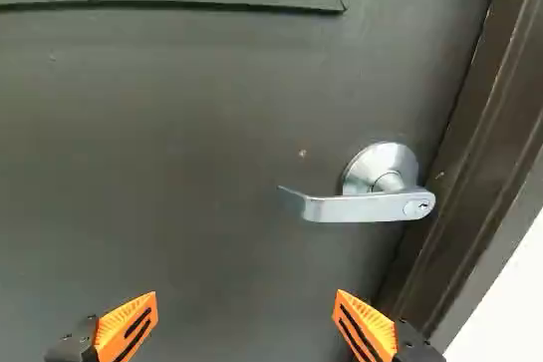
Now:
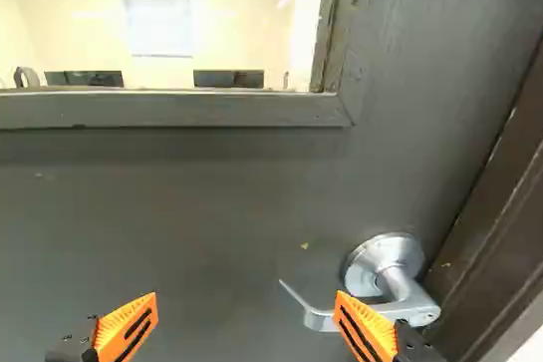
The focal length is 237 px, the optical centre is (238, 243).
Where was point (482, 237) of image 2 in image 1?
[473, 135]
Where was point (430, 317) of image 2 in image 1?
[425, 207]
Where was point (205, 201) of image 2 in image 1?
[206, 92]
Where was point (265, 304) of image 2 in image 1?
[264, 224]
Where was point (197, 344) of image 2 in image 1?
[195, 272]
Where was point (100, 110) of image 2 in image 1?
out of view
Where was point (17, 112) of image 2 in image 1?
out of view
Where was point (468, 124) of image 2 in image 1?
[450, 22]
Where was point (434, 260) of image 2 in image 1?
[429, 177]
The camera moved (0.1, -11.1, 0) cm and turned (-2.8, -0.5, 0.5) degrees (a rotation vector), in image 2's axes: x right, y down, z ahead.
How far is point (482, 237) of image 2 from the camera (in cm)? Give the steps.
In image 1: (473, 135)
Lens distortion: too large to triangulate
Depth by eye ≈ 21.3 cm
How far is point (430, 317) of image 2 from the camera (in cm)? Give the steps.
In image 1: (425, 207)
Lens distortion: small
Corrected for the turn = (425, 207) rotated by (2.8, 0.5, -0.5) degrees = (430, 193)
Disparity in y = 193 - 317 = -124 px
Pixels from centre = 193 - 243 = -50 px
Depth = (focal length * move down - pixels from centre * move ahead) / disparity = (237 * (-11.1) - (-50) * 0) / (-124) = (-2630.7 - 0) / (-124) = -2630.7 / (-124) = 21.2 cm
